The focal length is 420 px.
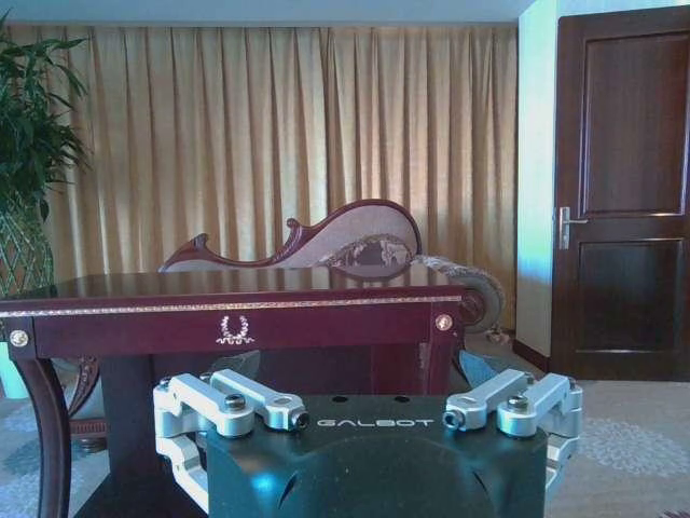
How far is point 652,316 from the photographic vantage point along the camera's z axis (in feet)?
7.689

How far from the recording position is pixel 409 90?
10.406 ft

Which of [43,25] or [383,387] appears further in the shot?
[43,25]

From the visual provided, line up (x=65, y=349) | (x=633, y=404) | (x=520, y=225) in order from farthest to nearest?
1. (x=520, y=225)
2. (x=633, y=404)
3. (x=65, y=349)

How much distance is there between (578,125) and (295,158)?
1833 mm

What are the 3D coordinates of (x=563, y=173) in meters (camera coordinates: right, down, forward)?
(1.239, -0.491, 2.335)

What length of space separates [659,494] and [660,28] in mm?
2213

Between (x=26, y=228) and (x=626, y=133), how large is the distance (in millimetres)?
3407

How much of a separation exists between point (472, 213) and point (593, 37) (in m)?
1.376

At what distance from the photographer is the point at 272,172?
3.134 m

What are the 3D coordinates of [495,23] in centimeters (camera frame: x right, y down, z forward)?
(107.0, -164.7, 289.4)

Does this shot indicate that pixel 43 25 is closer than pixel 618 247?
No

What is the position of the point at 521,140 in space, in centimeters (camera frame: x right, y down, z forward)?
(120.3, -80.3, 279.7)

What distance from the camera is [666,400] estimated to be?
6.993ft

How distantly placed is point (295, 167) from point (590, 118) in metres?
1.895

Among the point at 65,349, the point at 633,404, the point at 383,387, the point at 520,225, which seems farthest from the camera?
the point at 520,225

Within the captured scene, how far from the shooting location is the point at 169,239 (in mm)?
3141

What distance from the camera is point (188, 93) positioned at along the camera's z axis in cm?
304.0

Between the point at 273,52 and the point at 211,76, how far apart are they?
18.79 inches

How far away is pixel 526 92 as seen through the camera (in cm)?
268.6

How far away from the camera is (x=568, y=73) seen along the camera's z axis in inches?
89.47

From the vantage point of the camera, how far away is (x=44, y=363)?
108.9cm
